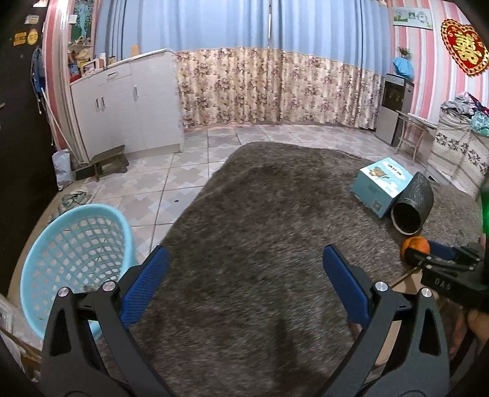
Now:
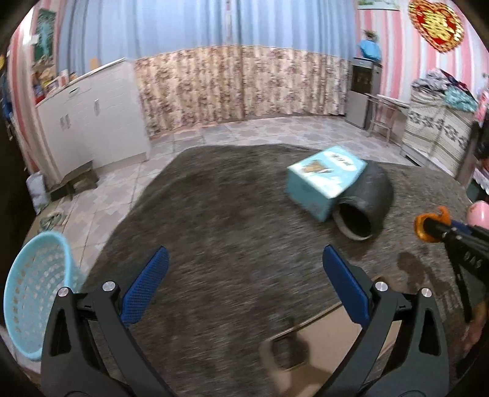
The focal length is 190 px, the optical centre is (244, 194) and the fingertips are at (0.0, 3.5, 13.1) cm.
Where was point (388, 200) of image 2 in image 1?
[430, 205]
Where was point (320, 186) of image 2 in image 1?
[383, 188]
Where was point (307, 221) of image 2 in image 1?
[369, 216]
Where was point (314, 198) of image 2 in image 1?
[378, 197]
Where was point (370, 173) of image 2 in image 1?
[418, 182]
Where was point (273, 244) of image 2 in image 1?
[348, 231]
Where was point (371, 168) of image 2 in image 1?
[419, 178]
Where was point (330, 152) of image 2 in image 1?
[386, 162]
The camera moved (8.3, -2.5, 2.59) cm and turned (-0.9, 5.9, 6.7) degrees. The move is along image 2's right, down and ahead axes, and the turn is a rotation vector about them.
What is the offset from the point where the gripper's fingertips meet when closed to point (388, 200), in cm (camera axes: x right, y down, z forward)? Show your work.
Same point in image 1: (430, 205)
Lens distortion: too large to triangulate
Estimated depth: about 17.3 cm
Right of the camera: about 16.7 cm
Down from the camera: about 0.6 cm
From the fingertips = (right, down, depth) - fingertips = (16.7, 0.6, 17.3) - (0.0, 3.5, 13.1) = (16.7, -2.9, 4.2) cm
Between the fingers? no
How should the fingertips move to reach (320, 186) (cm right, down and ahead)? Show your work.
Same point in image 1: (383, 188)
Lens distortion: too large to triangulate
Estimated depth: about 20.4 cm
Right of the camera: about 8.8 cm
Down from the camera: about -0.9 cm
From the fingertips = (right, down, depth) - fingertips = (8.8, -0.9, 20.4) - (0.0, 3.5, 13.1) = (8.8, -4.4, 7.3) cm
Between the fingers? no
